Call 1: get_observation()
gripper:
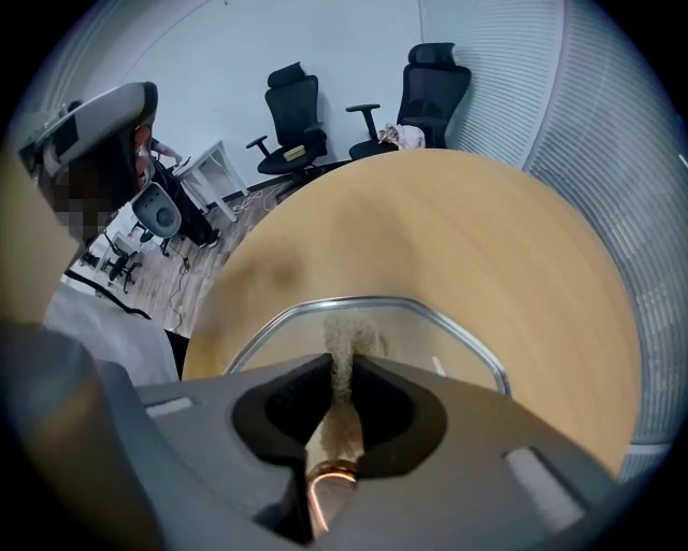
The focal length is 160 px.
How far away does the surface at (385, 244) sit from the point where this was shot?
~20.4 cm.

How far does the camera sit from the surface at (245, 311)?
~18.5 cm.

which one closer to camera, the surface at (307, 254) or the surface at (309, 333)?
The surface at (309, 333).

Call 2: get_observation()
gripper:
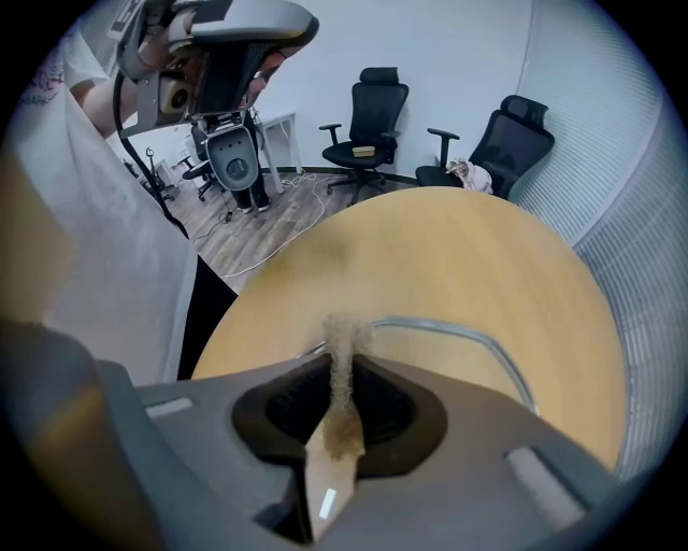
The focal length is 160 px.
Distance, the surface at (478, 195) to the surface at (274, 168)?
~182.0 cm.

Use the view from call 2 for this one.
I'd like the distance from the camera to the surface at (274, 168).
~144.4 cm.

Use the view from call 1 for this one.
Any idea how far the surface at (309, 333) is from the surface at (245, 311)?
~9.4 cm.

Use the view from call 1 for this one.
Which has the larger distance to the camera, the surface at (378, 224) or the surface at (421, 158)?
The surface at (421, 158).

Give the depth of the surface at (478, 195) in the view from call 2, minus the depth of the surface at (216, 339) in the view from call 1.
13.2 cm.

